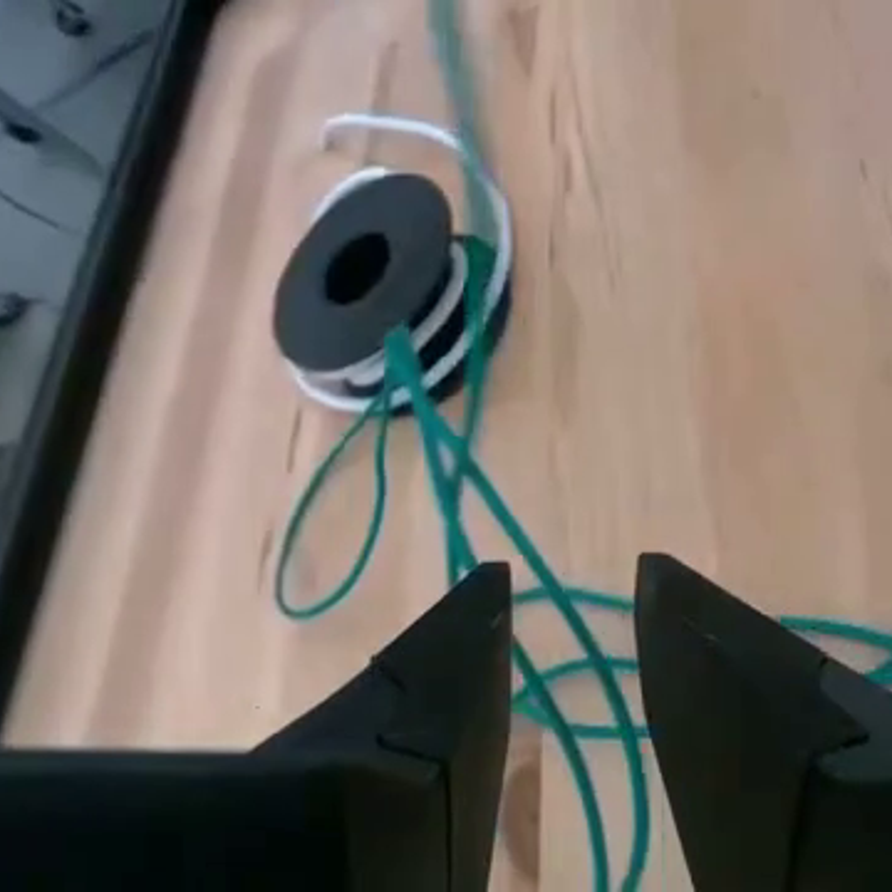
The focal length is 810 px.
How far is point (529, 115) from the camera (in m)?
0.280
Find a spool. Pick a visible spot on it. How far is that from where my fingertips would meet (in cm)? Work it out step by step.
Where the fingertips would meet: at (584, 594), depth ≈ 11.0 cm
Spool: at (380, 273), depth ≈ 24.7 cm
Ahead = object depth - fingertip depth = 24.7 - 11.0 = 13.7 cm
Right of the fingertips ≈ -5.0 cm
Down from the fingertips ≈ -7.5 cm
Straight-line distance = √(ahead² + right² + down²) = √(13.7² + (-5.0)² + (-7.5)²) = 16.4 cm
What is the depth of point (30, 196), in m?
2.601
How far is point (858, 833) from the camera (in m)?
0.053
